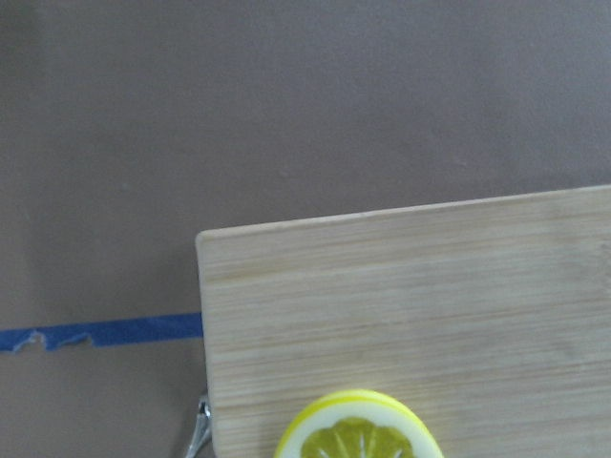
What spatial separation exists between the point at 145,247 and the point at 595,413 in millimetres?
186

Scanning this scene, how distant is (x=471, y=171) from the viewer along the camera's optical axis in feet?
0.613

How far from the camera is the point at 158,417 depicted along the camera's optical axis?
17.8 cm

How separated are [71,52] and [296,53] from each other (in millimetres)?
98

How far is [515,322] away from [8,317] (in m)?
0.202

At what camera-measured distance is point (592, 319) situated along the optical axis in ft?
0.540

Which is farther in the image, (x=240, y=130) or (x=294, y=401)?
(x=240, y=130)

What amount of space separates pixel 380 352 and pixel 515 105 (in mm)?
120

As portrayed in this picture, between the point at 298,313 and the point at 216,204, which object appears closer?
the point at 298,313

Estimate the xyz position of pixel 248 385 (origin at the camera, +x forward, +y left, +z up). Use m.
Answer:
(0.162, 0.021, -0.058)

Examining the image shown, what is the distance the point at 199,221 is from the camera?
7.30 inches

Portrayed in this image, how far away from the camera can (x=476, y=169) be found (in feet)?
0.613

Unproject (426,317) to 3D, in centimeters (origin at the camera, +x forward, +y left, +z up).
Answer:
(16.4, -4.4, -3.3)

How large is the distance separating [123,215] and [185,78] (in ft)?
0.211

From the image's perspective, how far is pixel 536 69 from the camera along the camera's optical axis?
0.191 metres

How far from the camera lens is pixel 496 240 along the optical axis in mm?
167

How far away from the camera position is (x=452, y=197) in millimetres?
186

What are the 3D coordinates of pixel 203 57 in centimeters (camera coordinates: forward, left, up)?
(19.2, 4.5, 7.4)

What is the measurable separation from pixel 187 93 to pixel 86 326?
10.6cm

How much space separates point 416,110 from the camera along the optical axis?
0.189m

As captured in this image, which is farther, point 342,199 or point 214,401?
point 342,199
